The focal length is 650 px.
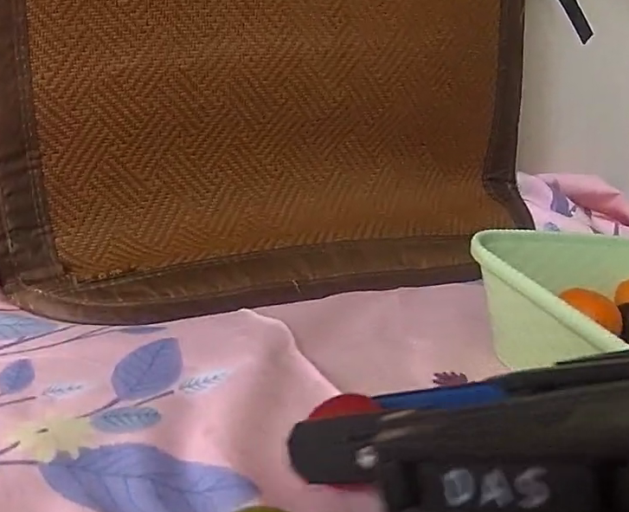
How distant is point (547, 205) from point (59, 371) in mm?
412

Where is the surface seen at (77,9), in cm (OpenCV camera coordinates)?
(-12.3, -13.8, 31.6)

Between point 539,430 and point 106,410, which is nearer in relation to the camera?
point 539,430

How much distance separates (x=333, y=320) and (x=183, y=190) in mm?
134

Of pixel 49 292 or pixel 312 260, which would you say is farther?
pixel 312 260

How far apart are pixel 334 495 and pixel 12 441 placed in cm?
11.0

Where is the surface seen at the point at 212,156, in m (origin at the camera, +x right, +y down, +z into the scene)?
(-0.060, -0.061, 0.385)

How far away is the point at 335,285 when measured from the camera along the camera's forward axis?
0.352 meters

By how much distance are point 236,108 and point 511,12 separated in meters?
0.229

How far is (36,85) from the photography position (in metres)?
0.320

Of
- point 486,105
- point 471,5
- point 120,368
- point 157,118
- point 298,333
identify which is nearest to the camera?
point 120,368

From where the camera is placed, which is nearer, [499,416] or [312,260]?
[499,416]

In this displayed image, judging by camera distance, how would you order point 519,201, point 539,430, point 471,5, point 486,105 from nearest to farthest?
point 539,430 < point 471,5 < point 486,105 < point 519,201

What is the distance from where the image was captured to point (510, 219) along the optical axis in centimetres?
47.5

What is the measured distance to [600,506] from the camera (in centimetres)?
9.0

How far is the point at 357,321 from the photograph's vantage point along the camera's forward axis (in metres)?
0.314

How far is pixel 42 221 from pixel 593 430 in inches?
12.68

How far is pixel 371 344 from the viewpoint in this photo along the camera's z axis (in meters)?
0.293

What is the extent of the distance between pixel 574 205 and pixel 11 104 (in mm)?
461

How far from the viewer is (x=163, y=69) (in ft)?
1.144

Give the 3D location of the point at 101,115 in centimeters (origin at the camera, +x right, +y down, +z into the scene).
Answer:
(-11.6, -8.2, 34.3)

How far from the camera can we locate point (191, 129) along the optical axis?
1.224 feet

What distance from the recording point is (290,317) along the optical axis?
0.309 meters
